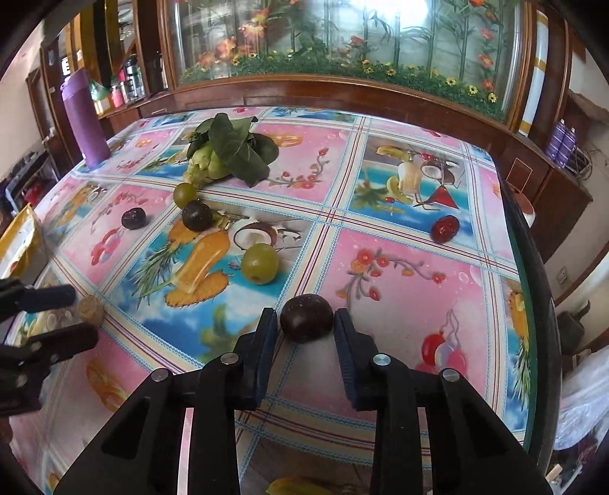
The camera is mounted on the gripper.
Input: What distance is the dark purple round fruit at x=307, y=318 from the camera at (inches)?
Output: I'd say 4.4 inches.
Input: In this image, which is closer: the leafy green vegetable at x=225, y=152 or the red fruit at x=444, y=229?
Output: The red fruit is the nearer one.
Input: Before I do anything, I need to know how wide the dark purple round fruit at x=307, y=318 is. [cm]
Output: Around 2.9 centimetres, I'd say.
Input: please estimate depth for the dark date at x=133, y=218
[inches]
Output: About 6.8 inches from the camera.
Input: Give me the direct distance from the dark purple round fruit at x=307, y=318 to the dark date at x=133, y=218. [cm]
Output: 18.1 centimetres
